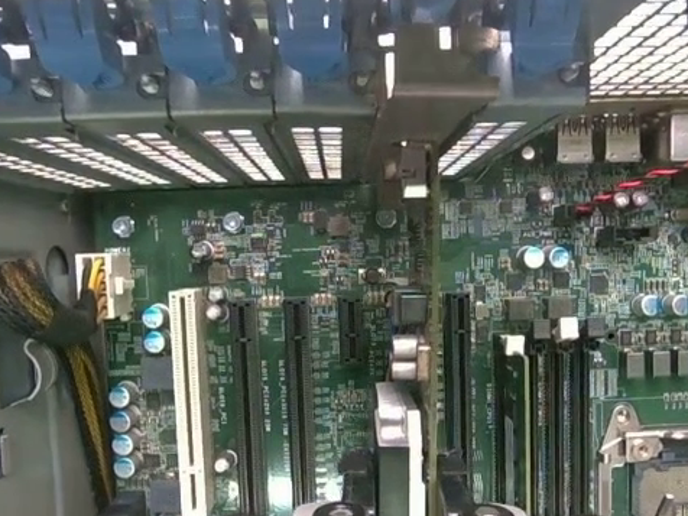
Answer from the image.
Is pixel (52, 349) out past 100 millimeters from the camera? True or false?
true
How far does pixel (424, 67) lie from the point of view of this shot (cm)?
10.6
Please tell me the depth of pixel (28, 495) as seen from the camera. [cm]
17.5
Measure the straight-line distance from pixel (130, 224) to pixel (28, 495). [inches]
3.9
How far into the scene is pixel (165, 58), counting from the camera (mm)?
100
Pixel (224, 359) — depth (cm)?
21.7
